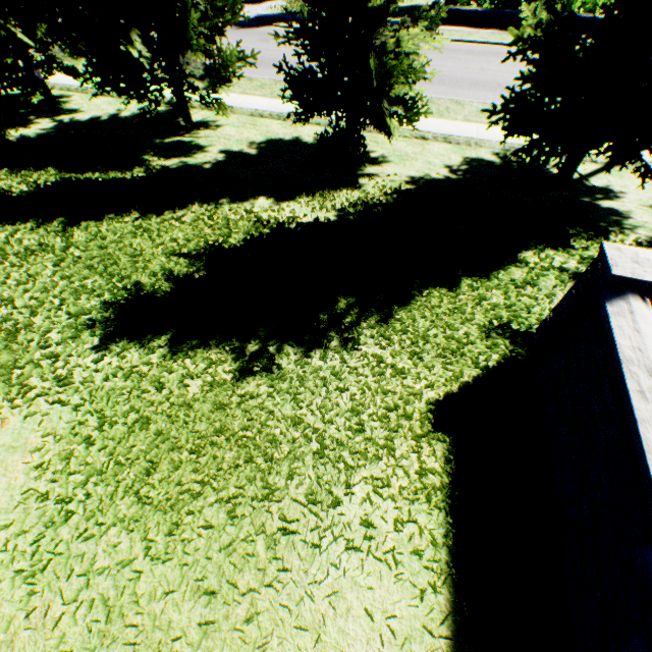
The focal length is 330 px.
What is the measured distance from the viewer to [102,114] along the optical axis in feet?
36.3

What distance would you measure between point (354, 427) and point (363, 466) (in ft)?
1.27

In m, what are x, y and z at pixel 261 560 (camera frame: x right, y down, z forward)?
(-0.52, 1.89, 2.62)

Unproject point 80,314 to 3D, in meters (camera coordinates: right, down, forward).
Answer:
(-3.29, -0.16, 4.38)

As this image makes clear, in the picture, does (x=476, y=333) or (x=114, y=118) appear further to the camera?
(x=114, y=118)

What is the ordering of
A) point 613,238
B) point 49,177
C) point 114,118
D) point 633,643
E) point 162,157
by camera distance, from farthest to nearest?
point 114,118, point 162,157, point 49,177, point 613,238, point 633,643

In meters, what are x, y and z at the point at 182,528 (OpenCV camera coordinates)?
(-1.19, 1.69, 2.72)

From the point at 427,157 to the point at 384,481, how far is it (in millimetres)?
9029

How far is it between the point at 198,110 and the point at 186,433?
1209 centimetres

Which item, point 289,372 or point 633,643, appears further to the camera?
point 289,372

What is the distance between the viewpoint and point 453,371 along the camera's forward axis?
389 centimetres

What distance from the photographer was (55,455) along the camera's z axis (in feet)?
10.1

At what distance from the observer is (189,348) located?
13.6 ft

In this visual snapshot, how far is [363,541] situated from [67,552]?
93.1 inches

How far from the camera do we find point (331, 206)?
7.43 m

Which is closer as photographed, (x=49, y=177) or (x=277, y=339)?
(x=277, y=339)

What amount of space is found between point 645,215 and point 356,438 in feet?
27.1

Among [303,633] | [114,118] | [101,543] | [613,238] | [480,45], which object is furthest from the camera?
[480,45]

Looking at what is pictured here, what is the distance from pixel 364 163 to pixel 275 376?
23.4ft

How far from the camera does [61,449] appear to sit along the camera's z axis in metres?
3.17

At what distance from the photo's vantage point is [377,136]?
10.1 meters

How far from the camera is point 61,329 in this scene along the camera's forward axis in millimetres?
4238

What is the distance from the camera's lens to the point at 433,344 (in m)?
4.27
